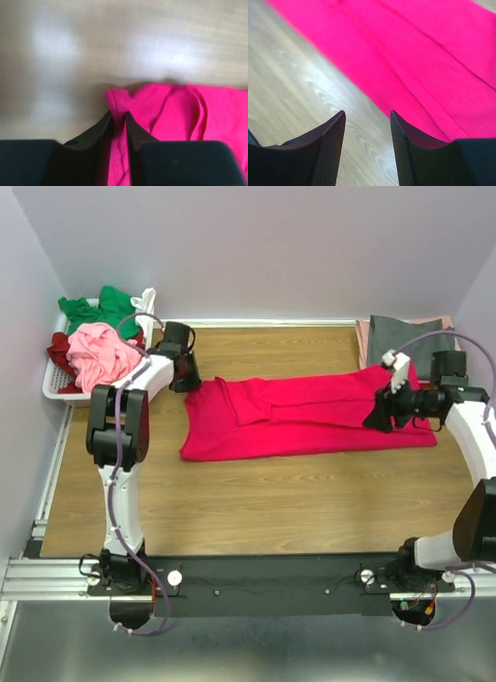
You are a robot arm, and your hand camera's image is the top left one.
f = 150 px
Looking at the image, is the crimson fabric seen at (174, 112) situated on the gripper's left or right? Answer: Right.
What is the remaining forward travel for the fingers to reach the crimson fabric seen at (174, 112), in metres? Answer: 0.007 metres.
